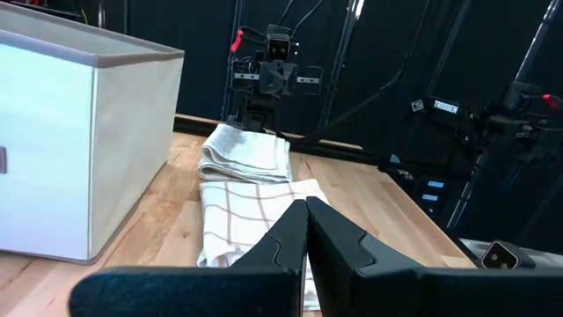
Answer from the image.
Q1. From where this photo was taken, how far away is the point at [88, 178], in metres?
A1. approx. 0.256 metres

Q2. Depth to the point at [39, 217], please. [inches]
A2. approx. 10.6 inches

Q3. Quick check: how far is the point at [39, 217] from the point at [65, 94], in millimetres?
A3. approx. 130 millimetres

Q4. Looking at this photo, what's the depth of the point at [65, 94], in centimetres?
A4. approx. 22.6 centimetres

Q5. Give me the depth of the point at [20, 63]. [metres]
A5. approx. 0.214 metres

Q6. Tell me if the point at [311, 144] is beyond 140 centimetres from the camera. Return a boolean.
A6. false

